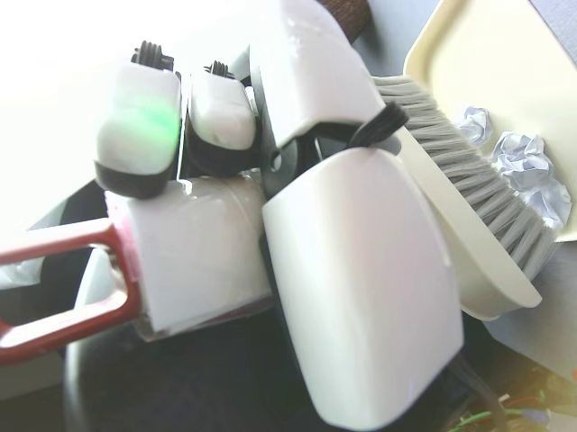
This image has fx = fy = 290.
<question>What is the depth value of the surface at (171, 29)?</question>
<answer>338 mm.</answer>
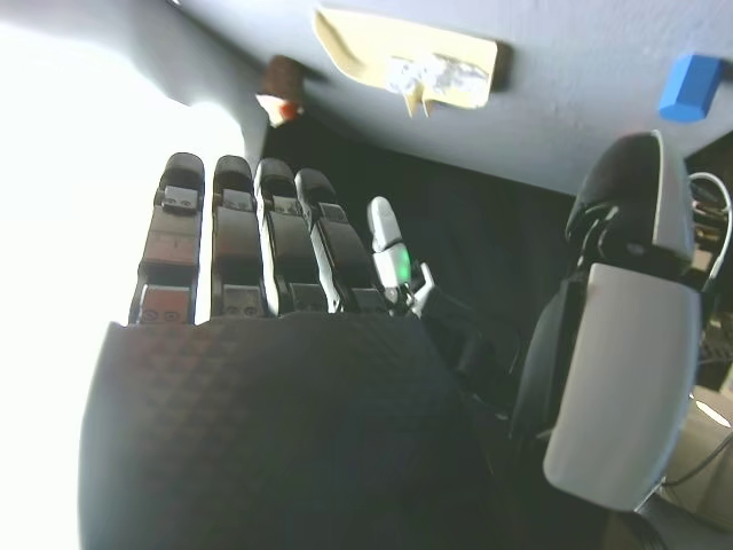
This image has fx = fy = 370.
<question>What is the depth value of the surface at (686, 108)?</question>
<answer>245 mm.</answer>
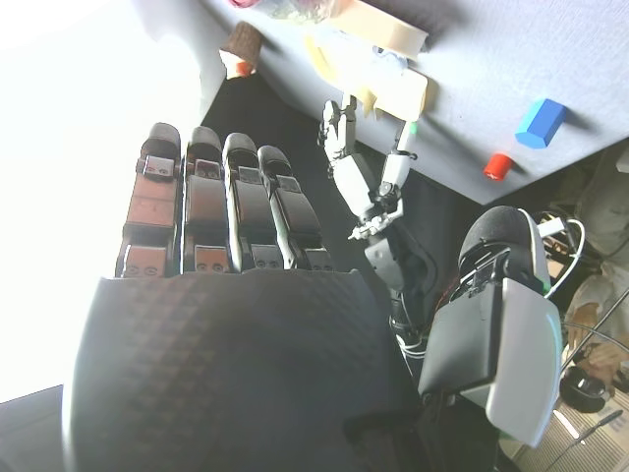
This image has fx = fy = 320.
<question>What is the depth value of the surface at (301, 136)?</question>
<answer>847 mm.</answer>
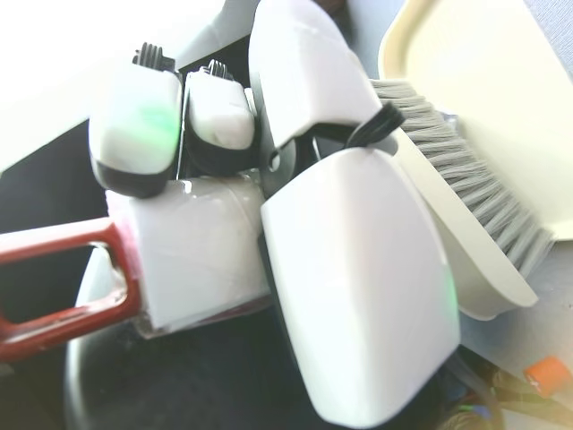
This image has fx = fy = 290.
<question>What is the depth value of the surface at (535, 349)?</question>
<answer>275 mm.</answer>
